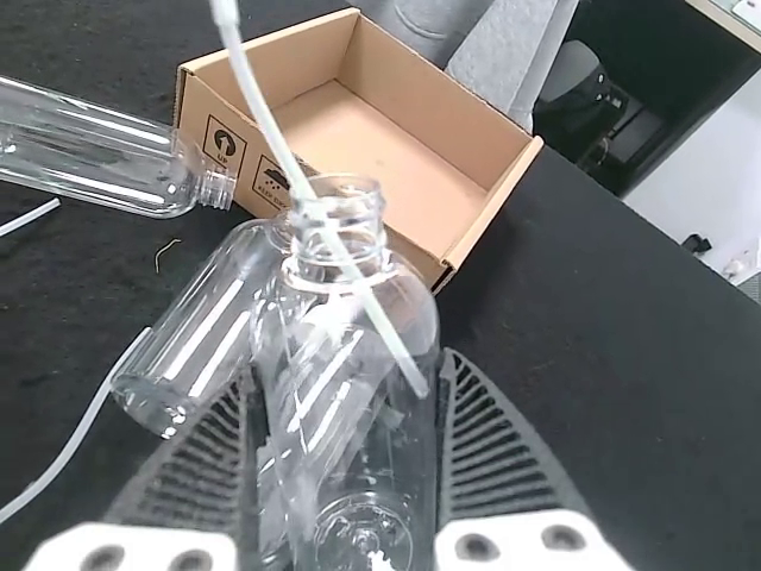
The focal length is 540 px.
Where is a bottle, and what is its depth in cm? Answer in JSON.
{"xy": [69, 148], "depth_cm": 23.2}
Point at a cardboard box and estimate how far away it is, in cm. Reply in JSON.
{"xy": [360, 106], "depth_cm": 37.1}
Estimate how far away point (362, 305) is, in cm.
11.6
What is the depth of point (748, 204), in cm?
131.5
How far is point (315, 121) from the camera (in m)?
0.344
